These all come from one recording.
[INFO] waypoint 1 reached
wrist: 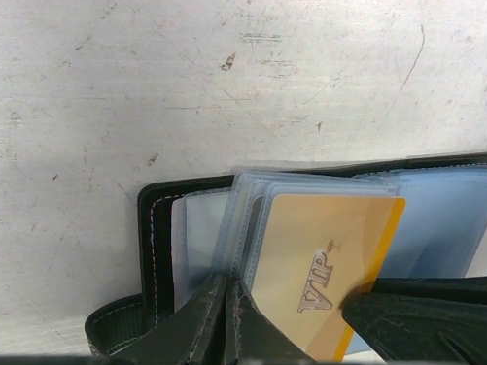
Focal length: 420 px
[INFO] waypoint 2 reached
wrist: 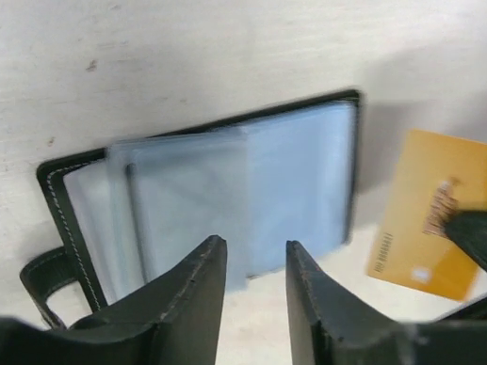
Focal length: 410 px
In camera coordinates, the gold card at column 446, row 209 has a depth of 7.6 inches.
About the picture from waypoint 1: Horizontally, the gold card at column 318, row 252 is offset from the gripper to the right.
